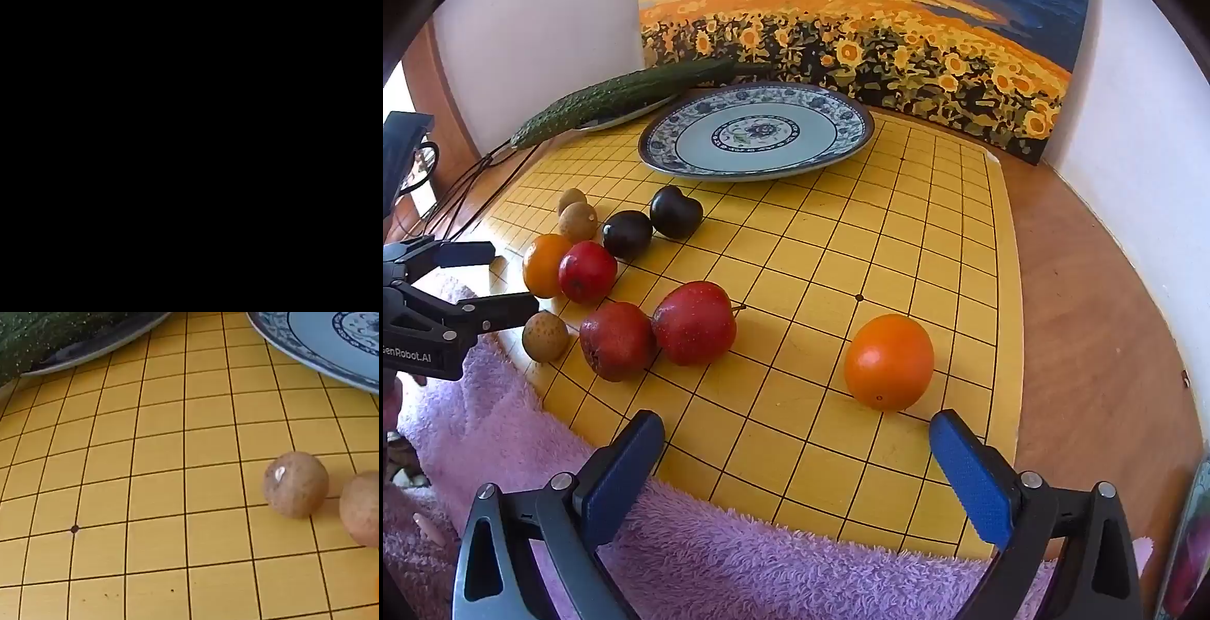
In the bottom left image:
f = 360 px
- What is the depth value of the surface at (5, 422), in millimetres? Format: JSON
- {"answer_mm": 204}
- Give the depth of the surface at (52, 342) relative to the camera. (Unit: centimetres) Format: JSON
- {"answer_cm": 19.1}
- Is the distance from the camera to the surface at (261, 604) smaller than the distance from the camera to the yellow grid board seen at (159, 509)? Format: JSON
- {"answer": true}
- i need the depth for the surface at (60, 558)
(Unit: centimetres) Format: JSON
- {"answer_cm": 13.8}
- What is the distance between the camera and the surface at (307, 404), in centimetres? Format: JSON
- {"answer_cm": 16.7}
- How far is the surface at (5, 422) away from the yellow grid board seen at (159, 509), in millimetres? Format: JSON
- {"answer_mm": 129}
